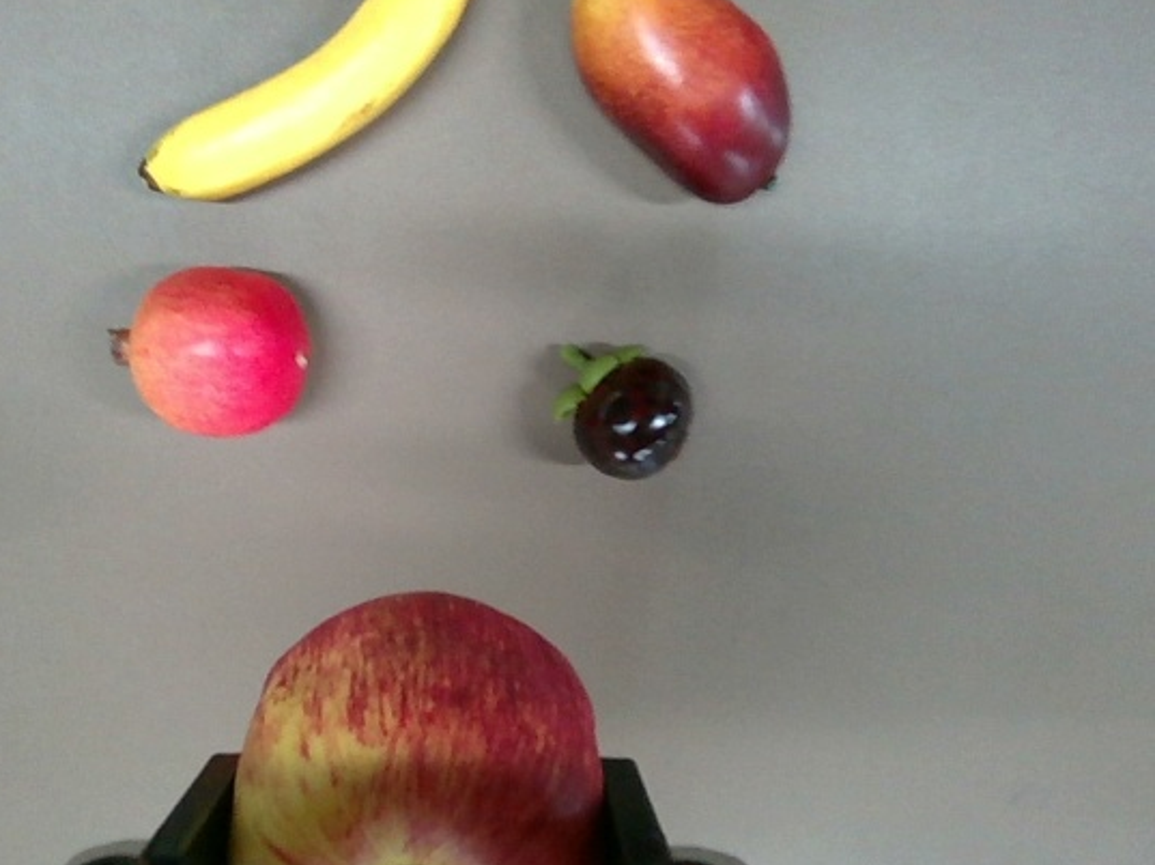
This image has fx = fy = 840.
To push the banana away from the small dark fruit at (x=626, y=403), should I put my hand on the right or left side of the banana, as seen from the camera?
right
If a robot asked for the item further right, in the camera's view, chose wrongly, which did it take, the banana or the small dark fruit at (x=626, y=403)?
the banana
